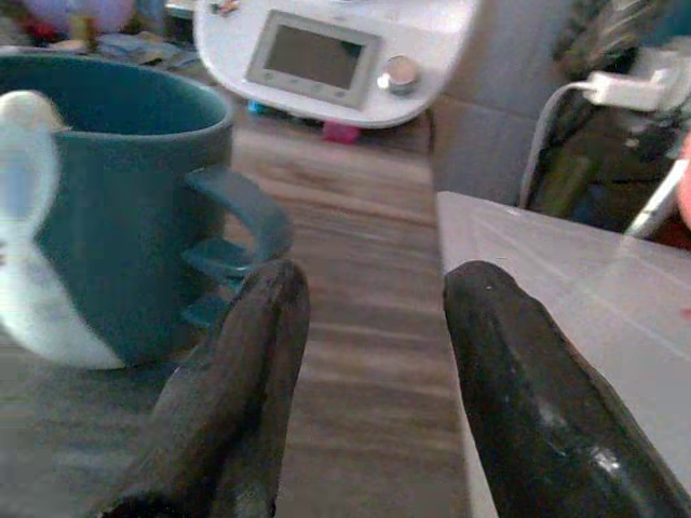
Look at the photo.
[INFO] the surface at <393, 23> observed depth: 46.2 cm.
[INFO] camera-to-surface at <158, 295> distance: 14.2 cm.
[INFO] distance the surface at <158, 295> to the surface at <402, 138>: 40.1 cm.
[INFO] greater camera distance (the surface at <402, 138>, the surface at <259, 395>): The surface at <402, 138>.
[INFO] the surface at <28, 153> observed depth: 10.6 cm.
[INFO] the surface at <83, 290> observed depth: 13.1 cm.
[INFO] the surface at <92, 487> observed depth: 12.8 cm.
